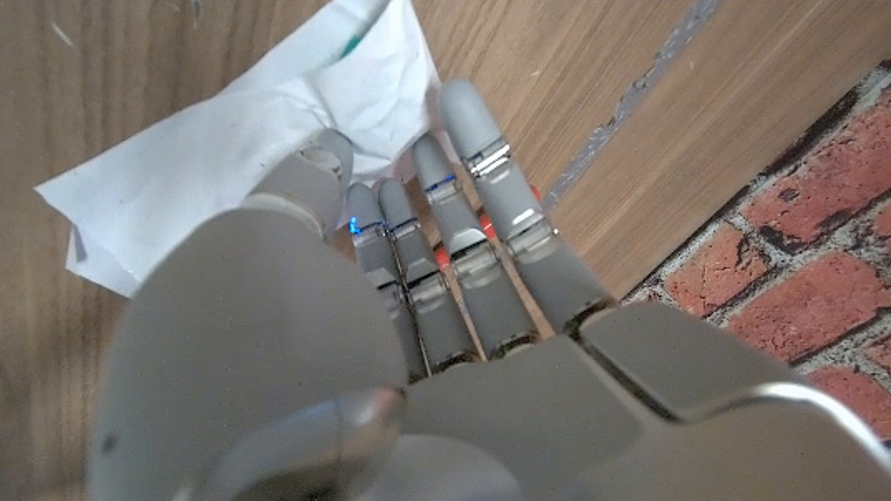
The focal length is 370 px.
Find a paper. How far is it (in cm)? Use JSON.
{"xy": [201, 188], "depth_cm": 13.6}
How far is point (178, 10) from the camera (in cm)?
10.5
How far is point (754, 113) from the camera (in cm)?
26.3
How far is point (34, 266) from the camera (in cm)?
13.3
